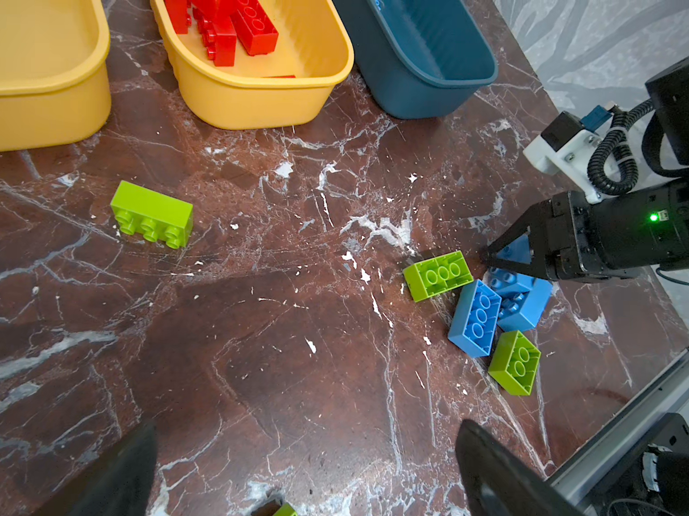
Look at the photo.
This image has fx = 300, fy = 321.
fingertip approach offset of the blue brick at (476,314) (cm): 17.6
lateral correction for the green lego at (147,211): left
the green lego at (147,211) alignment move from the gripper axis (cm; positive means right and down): (-10.5, -2.7)
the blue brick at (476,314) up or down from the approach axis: down
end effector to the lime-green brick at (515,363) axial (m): 0.155
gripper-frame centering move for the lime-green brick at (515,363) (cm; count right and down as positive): (20.1, 11.7)
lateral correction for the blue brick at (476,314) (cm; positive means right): 16.5
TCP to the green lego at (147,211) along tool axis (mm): 140
